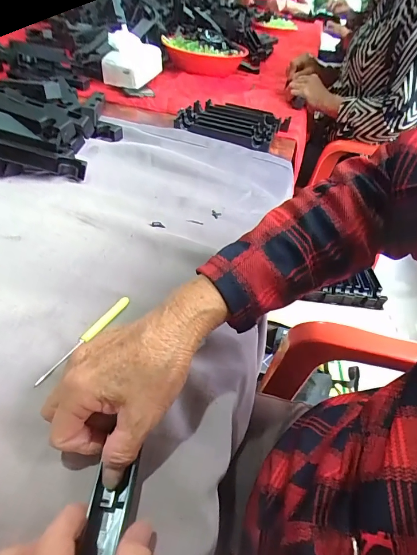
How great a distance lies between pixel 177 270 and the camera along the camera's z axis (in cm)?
40.7

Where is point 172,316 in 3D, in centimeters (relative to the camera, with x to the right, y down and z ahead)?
(-2.5, 2.7, 23.4)

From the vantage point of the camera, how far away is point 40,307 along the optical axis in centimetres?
34.2

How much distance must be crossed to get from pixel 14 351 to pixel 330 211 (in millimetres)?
300

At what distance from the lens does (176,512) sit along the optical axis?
0.780 feet

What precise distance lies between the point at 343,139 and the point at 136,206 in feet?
2.027

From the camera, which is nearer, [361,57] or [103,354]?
[103,354]

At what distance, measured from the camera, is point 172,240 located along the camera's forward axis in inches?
17.08

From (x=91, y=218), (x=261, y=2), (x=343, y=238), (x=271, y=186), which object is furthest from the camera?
(x=261, y=2)

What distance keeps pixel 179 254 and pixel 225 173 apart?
8.57 inches

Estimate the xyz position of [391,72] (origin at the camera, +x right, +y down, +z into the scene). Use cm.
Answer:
(41.5, -46.6, 76.7)

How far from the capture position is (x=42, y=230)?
0.431 metres

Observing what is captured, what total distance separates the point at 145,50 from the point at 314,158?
566 millimetres

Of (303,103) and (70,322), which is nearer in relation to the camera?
(70,322)

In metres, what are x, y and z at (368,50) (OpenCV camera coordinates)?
(0.395, -0.560, 0.834)

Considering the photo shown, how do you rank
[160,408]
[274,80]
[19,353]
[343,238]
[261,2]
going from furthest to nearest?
1. [261,2]
2. [274,80]
3. [19,353]
4. [343,238]
5. [160,408]

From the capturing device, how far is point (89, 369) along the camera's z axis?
22.2cm

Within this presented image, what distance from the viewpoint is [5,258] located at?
0.390m

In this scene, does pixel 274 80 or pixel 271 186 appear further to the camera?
pixel 274 80

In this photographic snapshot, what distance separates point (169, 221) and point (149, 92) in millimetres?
511

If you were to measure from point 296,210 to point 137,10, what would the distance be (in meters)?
1.242

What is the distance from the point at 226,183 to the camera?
550mm

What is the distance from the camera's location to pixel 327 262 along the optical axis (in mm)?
269
